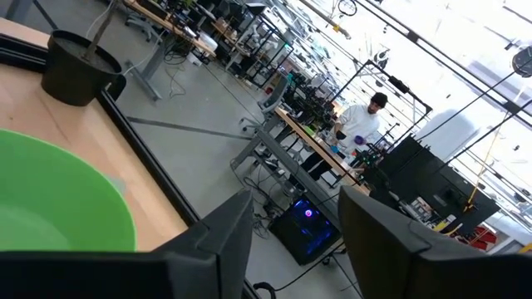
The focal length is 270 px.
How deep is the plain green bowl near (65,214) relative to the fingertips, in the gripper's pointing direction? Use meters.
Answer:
0.046 m more.
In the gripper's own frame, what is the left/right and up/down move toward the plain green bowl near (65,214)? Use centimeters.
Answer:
It's 13.9 cm to the left and 4.1 cm down.
